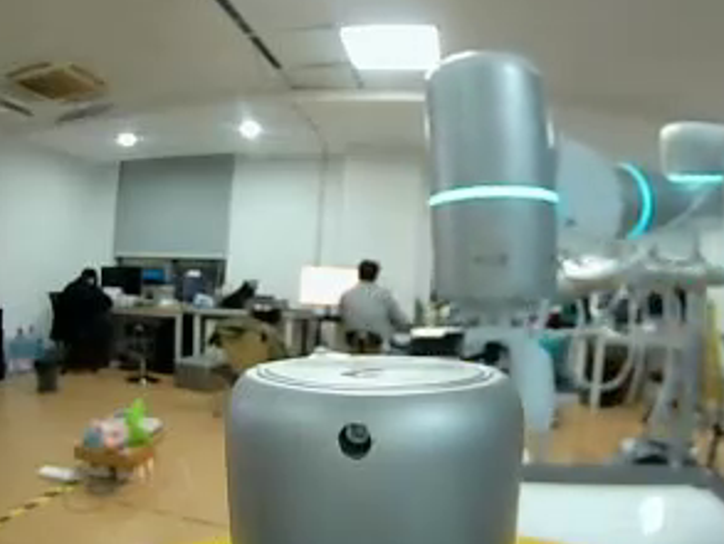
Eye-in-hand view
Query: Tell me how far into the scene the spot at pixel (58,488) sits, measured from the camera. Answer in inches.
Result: 83.4 inches.
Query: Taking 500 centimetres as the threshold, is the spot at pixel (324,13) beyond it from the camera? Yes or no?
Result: No.
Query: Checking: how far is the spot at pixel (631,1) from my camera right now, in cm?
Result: 229.6 centimetres.
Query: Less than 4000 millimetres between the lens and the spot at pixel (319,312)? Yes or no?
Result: No.
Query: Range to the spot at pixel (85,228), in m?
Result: 5.412 metres.
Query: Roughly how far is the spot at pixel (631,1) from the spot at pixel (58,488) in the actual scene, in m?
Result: 3.895 metres.
